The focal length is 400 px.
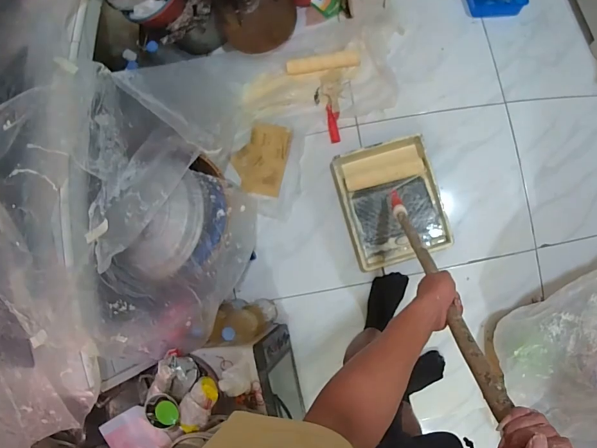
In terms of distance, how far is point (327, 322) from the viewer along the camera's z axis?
118.6cm

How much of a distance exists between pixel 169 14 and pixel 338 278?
946 millimetres

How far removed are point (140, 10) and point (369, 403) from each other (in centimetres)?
108.6

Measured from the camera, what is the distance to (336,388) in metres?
0.378

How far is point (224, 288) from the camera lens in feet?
3.148

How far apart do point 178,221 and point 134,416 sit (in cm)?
50.1

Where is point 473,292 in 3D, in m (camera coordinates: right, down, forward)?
(0.523, 0.208, 1.103)

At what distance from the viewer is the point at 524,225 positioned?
1085 millimetres

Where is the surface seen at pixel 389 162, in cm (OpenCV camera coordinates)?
(26.2, -18.0, 112.5)

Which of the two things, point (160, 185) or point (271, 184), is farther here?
point (271, 184)

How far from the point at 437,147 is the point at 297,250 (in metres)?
0.534

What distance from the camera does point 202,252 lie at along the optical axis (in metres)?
0.938

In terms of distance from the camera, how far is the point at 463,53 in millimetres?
1141

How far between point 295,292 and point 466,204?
1.939 ft

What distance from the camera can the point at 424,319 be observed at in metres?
0.468

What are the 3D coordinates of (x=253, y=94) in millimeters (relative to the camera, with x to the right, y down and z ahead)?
(-163, -424, 1264)

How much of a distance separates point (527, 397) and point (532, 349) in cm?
14.1

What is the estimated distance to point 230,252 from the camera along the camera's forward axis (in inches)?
38.19

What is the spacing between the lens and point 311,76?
122.0cm

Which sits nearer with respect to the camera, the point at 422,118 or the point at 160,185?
the point at 160,185
